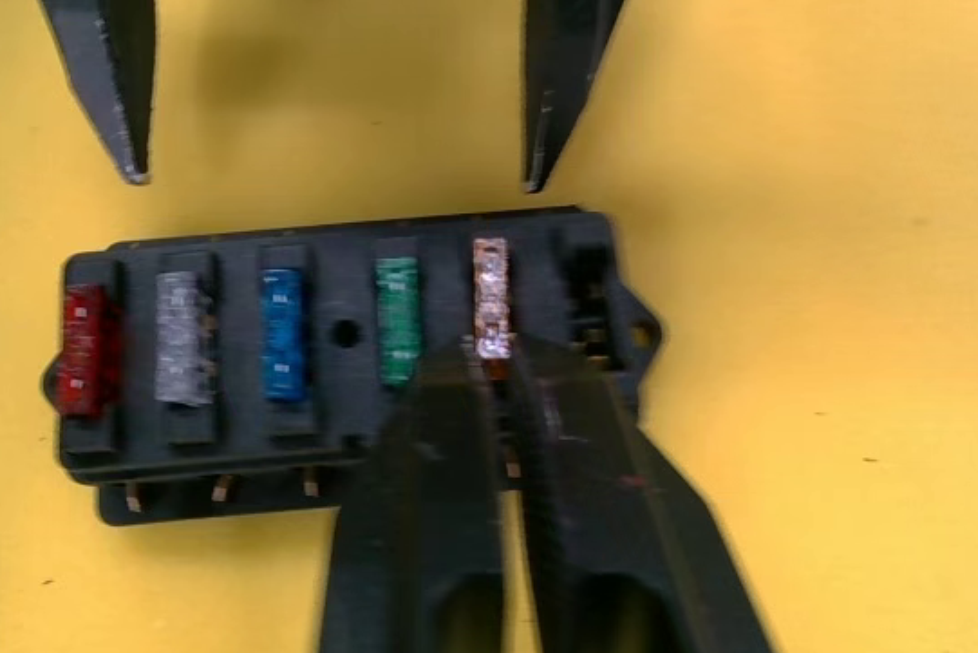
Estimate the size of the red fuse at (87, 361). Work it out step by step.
Physical span ~ 2.0 cm
Endpoints: (87, 284), (87, 416)
Apparent span = 416 - 284 = 132 px
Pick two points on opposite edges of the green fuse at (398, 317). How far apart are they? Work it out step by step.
Physical span ~ 2.0 cm
Endpoints: (396, 257), (401, 384)
Apparent span = sqrt((401 - 396)**2 + (384 - 257)**2) = 127 px
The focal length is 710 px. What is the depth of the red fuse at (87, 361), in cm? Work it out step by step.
Depth = focal length * physical span / apparent span = 710 * 2.0 / 132 = 10.8 cm
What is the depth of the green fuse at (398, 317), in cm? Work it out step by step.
Depth = focal length * physical span / apparent span = 710 * 2.0 / 127 = 11.2 cm
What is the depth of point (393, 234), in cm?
11.7
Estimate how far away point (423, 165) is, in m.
0.145
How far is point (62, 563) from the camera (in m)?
0.127
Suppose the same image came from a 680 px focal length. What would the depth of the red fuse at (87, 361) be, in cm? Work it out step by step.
Depth = focal length * physical span / apparent span = 680 * 2.0 / 132 = 10.3 cm
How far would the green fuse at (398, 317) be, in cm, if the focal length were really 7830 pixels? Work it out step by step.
Depth = focal length * physical span / apparent span = 7830 * 2.0 / 127 = 123.3 cm
